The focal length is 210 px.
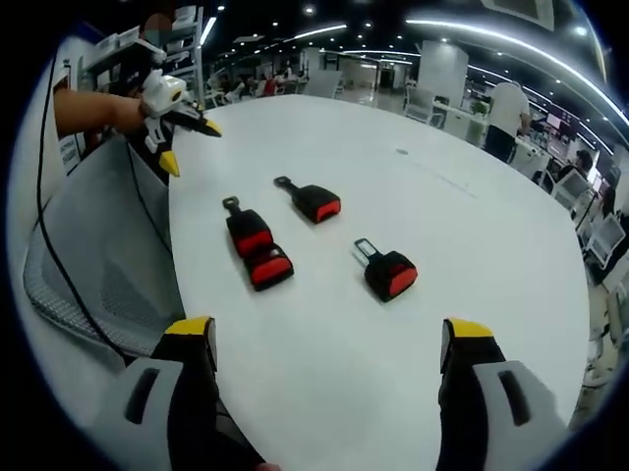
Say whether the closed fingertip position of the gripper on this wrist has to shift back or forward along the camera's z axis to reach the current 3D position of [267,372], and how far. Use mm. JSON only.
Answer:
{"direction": "forward", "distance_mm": 36}

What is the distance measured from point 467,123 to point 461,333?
134.89 inches

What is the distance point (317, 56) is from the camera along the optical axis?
4037 millimetres

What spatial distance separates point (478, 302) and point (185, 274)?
0.403m

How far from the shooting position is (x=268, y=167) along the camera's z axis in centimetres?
47.0

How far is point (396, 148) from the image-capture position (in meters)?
0.633

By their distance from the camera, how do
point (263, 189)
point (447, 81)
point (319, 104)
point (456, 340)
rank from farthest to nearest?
1. point (447, 81)
2. point (319, 104)
3. point (263, 189)
4. point (456, 340)

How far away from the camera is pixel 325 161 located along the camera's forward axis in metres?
0.504

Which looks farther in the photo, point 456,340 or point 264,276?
point 264,276

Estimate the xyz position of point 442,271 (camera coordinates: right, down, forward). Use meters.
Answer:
(0.174, 0.052, 0.259)

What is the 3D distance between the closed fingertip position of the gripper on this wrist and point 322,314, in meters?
0.090

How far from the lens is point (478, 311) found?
20.6 centimetres

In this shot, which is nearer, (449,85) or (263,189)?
(263,189)

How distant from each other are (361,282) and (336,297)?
0.124 feet

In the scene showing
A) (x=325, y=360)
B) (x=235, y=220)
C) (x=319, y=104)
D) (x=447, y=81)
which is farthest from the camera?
(x=447, y=81)

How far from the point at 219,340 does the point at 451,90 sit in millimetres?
5039

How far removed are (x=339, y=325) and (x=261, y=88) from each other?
508.3 cm

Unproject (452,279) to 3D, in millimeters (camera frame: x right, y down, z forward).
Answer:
(186, 63, 248)

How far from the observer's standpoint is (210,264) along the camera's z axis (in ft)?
0.832

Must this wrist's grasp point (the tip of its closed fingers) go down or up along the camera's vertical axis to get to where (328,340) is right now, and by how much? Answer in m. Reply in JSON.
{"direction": "down", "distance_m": 0.044}

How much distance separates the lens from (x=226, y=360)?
0.538 ft

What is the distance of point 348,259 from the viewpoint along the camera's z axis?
0.272 meters

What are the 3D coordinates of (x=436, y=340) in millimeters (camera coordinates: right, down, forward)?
(129, 119, 184)

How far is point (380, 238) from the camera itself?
0.997 ft

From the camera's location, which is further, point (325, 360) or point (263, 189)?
point (263, 189)

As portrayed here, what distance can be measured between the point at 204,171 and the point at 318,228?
36.2 cm

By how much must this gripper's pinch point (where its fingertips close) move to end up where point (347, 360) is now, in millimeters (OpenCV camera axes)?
(22, 60, 49)
